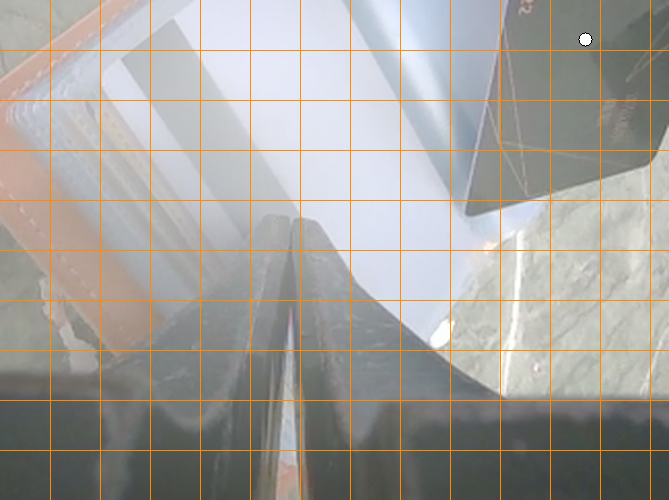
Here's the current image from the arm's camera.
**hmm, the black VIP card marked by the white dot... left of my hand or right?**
right

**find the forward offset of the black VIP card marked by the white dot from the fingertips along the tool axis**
approx. 0.036 metres

